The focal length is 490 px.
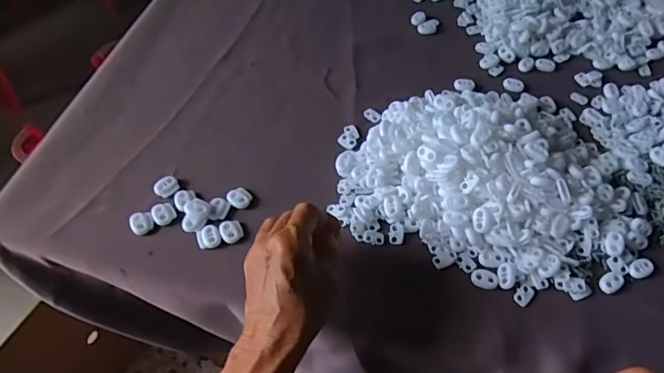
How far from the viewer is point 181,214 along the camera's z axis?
44.8 cm

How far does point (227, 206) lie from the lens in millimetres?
452

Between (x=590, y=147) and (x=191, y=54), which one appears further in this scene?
(x=191, y=54)

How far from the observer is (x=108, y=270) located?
42.1 centimetres

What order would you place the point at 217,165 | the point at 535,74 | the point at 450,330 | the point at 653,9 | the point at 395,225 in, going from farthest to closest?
1. the point at 653,9
2. the point at 535,74
3. the point at 217,165
4. the point at 395,225
5. the point at 450,330

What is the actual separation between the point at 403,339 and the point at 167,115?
1.106ft

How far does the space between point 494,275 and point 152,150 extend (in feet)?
1.158

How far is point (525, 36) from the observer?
1.877 ft

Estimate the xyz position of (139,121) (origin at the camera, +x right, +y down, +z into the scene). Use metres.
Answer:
(-0.200, -0.067, 0.524)

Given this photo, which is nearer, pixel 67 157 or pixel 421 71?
pixel 67 157

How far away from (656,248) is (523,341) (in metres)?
0.160

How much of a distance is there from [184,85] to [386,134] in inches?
9.22

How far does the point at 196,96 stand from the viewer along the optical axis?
1.785 ft

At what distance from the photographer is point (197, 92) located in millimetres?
546

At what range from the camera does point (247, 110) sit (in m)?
0.529

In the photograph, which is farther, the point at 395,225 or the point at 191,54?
the point at 191,54

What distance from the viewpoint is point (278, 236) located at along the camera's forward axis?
33.2 centimetres

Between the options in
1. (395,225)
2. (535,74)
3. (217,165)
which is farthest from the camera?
(535,74)

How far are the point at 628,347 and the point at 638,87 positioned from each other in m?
0.306

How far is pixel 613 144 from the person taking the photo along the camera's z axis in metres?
0.489

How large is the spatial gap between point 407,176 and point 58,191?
0.327 meters

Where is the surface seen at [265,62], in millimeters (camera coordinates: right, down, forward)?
(-76, -141, 567)

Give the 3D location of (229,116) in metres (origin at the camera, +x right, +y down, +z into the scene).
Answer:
(-0.107, -0.073, 0.525)
